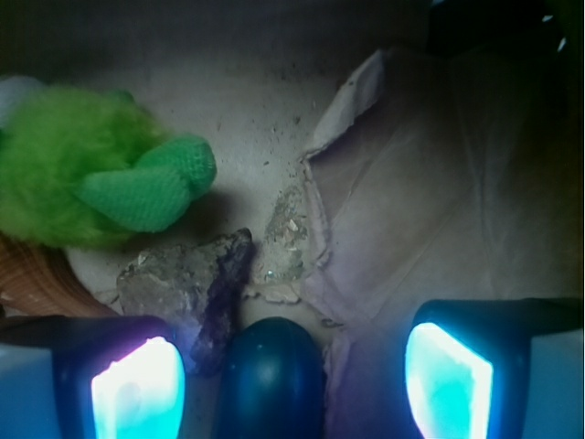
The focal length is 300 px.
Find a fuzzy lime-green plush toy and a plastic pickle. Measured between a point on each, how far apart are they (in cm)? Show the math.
Fuzzy lime-green plush toy: at (88, 183), depth ≈ 5.9 cm
Plastic pickle: at (269, 380), depth ≈ 6.4 cm
Difference across the image ≈ 5.6 cm
Depth difference = 6.4 - 5.9 = 0.5 cm
Straight-line distance = sqrt(difference across the image^2 + depth difference^2) = sqrt(5.6^2 + 0.5^2) = 5.6 cm
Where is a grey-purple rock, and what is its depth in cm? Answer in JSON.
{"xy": [186, 289], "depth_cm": 6.6}
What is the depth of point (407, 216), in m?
0.09
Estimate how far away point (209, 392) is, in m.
0.08
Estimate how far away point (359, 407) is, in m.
0.08
